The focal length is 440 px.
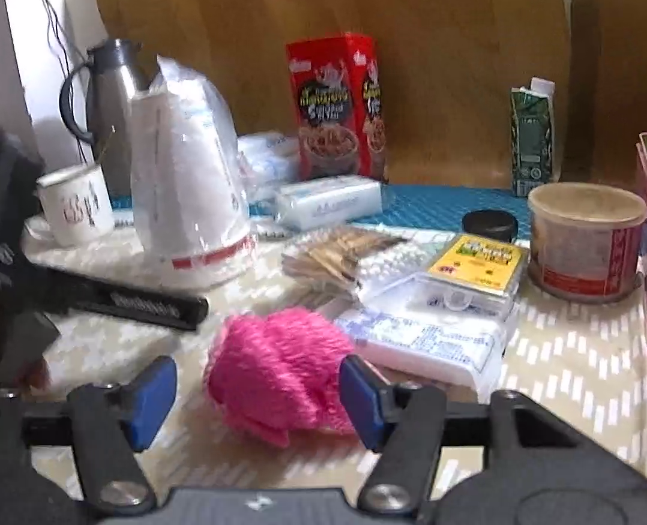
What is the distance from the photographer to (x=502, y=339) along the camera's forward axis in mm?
217

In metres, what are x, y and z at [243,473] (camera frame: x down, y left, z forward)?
(0.090, 0.031, 0.173)

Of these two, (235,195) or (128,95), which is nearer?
(235,195)

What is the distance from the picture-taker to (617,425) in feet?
0.519

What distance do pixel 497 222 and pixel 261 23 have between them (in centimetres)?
46.7

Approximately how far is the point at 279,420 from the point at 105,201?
44.1 centimetres

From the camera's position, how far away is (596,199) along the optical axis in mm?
257

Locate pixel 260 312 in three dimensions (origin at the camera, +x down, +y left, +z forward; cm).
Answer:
(3.3, 4.1, 29.2)

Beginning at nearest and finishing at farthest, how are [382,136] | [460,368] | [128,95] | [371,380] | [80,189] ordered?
1. [371,380]
2. [460,368]
3. [80,189]
4. [382,136]
5. [128,95]

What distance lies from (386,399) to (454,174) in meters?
0.514

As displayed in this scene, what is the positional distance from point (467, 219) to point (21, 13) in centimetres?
90.7

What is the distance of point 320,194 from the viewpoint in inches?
16.21

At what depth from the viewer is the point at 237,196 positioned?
0.342 m

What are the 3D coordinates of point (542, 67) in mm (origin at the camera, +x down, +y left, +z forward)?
(-228, -271, 454)

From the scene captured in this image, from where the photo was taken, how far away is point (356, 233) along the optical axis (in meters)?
0.290

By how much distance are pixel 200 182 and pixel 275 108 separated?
0.381 m

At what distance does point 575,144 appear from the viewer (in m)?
0.468

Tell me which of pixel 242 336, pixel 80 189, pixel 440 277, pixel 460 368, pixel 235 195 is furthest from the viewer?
pixel 80 189

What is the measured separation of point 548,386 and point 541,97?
352 millimetres

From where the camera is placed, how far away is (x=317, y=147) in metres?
0.519

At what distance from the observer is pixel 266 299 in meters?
0.308

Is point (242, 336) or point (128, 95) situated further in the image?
point (128, 95)

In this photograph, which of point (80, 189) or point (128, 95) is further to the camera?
point (128, 95)
